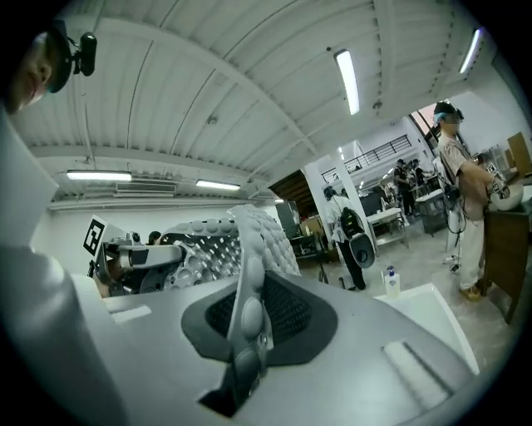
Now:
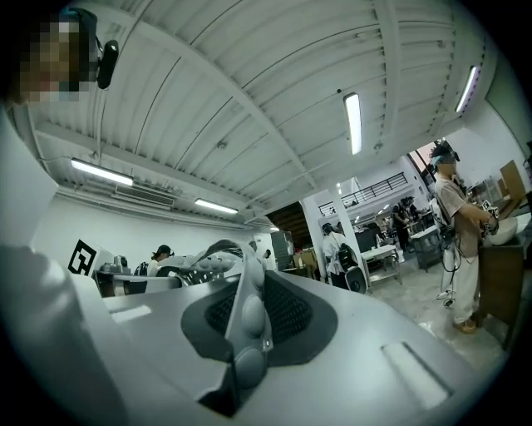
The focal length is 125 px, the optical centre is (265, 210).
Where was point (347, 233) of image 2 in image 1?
[351, 198]
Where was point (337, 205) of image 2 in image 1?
[340, 170]
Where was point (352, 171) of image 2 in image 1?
[353, 134]
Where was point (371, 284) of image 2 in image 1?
[378, 247]
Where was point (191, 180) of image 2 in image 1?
[188, 162]
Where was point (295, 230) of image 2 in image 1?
[299, 199]
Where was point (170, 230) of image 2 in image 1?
[177, 215]
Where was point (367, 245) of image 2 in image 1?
[373, 209]
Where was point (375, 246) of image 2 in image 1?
[380, 210]
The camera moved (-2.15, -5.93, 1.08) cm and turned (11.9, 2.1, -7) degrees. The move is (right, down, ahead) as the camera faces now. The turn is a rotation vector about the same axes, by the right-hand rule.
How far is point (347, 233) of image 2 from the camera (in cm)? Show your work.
Same point in image 1: (351, 198)
Lens distortion: too large to triangulate
Depth: about 250.1 cm
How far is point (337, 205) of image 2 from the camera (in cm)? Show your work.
Same point in image 1: (340, 170)
Lens distortion: too large to triangulate
Depth: about 276.5 cm
